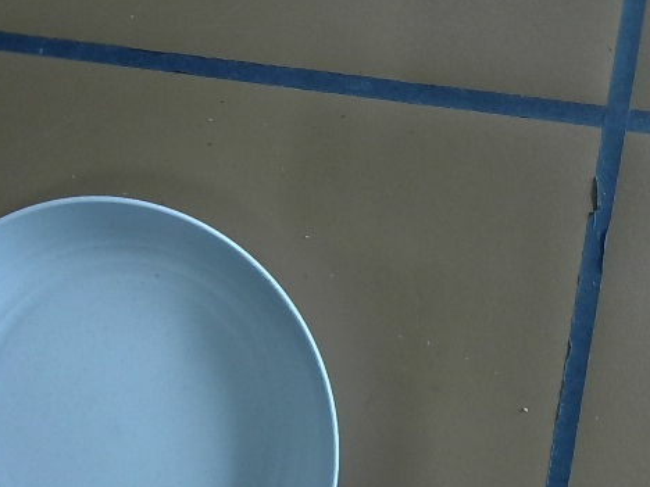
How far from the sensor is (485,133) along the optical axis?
0.989ft

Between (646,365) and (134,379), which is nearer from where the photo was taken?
(646,365)

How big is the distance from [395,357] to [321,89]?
13.6cm

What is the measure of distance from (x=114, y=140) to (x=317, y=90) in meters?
0.107

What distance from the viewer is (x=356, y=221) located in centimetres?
31.3

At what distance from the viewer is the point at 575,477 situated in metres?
0.297

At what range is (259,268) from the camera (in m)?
0.302

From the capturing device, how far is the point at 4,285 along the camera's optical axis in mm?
326

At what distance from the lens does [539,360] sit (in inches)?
11.78

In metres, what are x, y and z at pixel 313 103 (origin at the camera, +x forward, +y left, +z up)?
(0.315, 0.006, 0.069)

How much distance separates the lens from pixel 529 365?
0.300 meters

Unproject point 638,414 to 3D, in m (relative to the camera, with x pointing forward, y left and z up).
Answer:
(0.292, -0.146, -0.080)

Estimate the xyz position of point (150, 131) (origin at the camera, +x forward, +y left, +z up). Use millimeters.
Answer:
(330, 88, 57)

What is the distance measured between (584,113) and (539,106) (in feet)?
0.068

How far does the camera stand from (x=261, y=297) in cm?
30.6

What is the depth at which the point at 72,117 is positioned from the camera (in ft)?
1.106

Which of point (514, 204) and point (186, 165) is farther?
point (186, 165)

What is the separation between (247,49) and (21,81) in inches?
4.77

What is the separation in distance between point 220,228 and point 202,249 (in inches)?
0.78

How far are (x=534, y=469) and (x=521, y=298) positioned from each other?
0.081 m

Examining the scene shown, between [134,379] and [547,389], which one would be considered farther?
[134,379]
